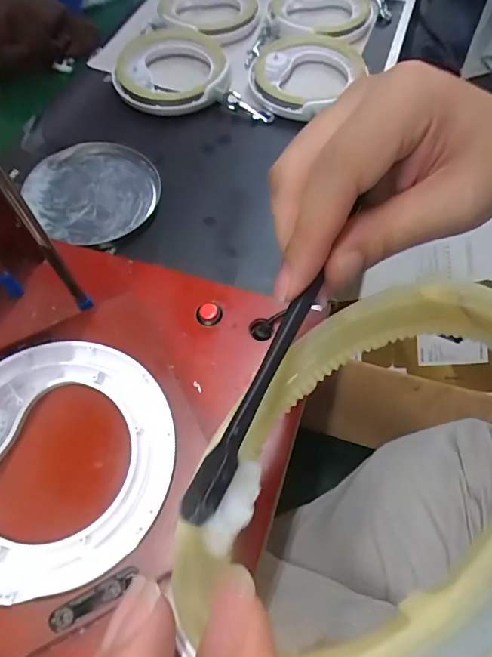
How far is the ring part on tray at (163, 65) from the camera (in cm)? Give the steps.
Endpoints: (111, 74), (230, 74)
True size: about 13.5 cm
Apparent size = 230 - 111 = 119 px
Focal length: about 430 px
Depth = focal length * true size / apparent size = 430 * 13.5 / 119 = 48.8 cm
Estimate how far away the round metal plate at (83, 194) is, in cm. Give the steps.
Endpoints: (20, 194), (161, 194)
True size: about 13.8 cm
Apparent size = 161 - 20 = 141 px
Depth = focal length * true size / apparent size = 430 * 13.8 / 141 = 42.1 cm
